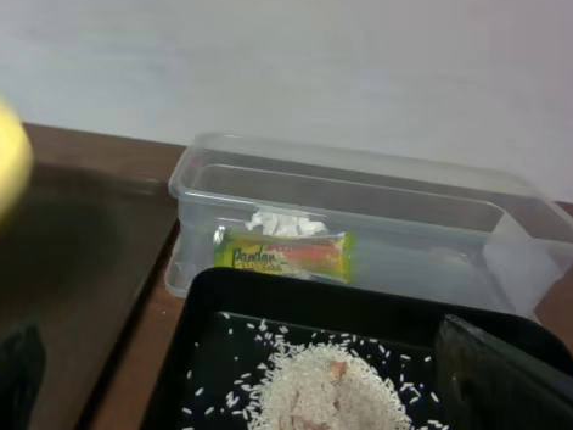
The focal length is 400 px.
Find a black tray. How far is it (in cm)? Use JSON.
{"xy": [321, 310], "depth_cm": 30.6}
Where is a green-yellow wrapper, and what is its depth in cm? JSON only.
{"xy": [310, 257], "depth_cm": 35.9}
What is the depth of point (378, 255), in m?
0.39
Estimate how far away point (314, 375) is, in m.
0.27
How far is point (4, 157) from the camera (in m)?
0.30
